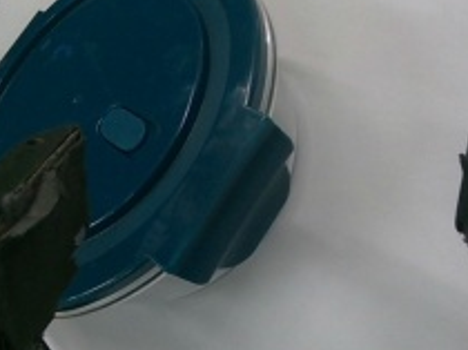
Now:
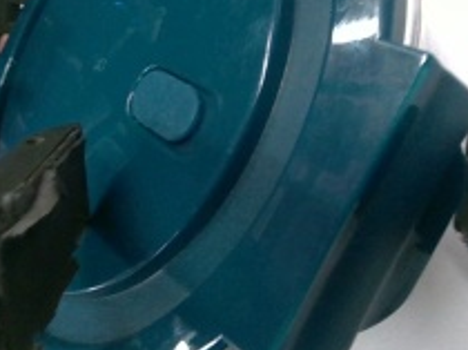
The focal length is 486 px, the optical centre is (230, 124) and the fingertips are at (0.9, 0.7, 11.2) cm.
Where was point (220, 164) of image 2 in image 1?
[152, 168]
